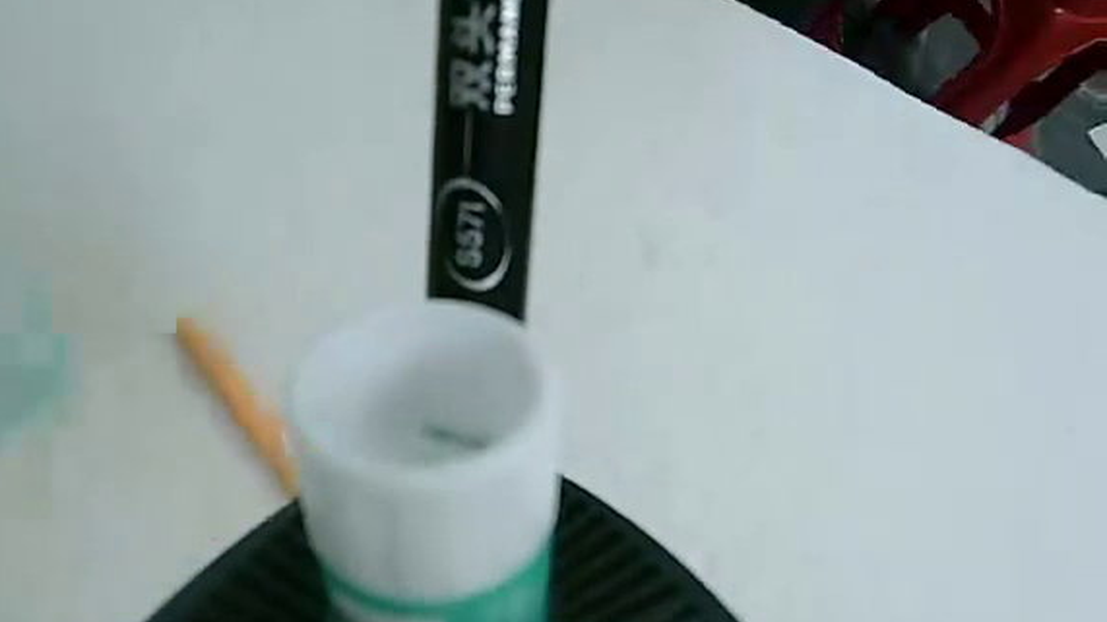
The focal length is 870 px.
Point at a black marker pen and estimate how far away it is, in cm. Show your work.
Location: (489, 64)
Edges: (436, 89), (539, 94)
Apparent size = √((539 − 436)² + (94 − 89)²) = 103 px
Real size ≈ 1.2 cm
Distance from the camera = focal length × real size / apparent size = 870 × 1.2 / 103 = 10.1 cm
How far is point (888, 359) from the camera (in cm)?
37.7
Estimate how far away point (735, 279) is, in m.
0.372
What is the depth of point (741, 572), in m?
0.333
